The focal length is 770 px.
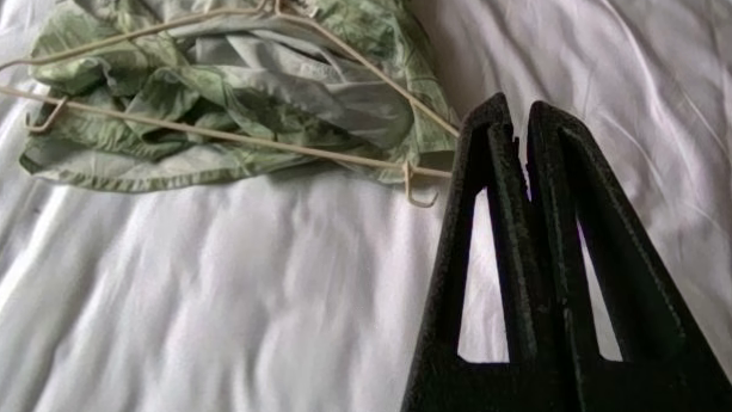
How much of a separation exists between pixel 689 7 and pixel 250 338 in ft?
1.54

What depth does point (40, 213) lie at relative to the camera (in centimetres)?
59.7

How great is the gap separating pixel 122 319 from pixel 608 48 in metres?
0.43

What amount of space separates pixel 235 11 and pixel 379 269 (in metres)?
0.24

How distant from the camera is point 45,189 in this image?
0.61 m

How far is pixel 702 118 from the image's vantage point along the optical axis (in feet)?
1.95

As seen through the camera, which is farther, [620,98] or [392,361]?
[620,98]

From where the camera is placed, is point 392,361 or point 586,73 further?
point 586,73

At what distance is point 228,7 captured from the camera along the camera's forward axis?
2.022 ft

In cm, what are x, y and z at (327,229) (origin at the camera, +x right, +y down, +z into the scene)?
(-2.6, 1.6, 57.2)

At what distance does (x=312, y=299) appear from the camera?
546 mm

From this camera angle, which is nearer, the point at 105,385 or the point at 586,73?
the point at 105,385

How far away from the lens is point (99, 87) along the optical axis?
2.058ft

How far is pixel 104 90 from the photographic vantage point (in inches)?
24.61

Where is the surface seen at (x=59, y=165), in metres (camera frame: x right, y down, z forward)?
(-0.230, -0.032, 0.614)

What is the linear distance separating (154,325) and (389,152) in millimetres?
205

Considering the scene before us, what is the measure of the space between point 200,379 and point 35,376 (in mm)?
106

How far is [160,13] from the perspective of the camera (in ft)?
2.07

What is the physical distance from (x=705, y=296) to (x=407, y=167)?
23.4cm

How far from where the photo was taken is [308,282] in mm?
553

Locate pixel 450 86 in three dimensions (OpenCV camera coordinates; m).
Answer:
(0.070, -0.098, 0.622)
